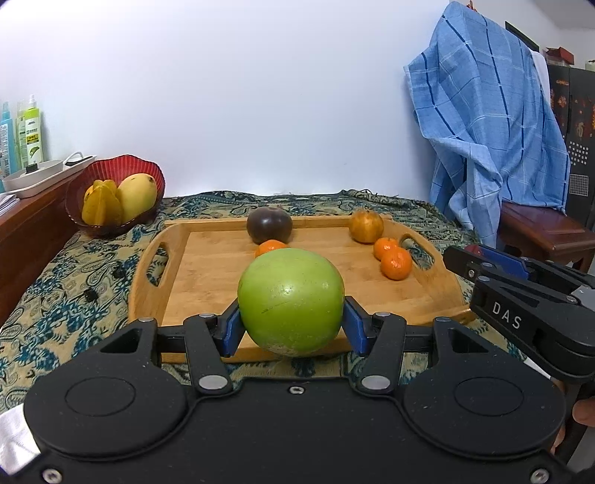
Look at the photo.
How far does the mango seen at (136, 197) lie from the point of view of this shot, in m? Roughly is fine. 0.43 metres.
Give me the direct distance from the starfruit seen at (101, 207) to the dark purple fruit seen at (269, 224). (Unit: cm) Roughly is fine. 29 centimetres.
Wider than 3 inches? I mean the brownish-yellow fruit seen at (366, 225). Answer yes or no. No.
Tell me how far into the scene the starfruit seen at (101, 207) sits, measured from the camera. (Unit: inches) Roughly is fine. 15 inches.
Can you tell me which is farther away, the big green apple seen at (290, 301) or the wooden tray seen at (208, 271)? The wooden tray.
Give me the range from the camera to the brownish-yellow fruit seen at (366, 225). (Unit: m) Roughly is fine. 0.39 metres.
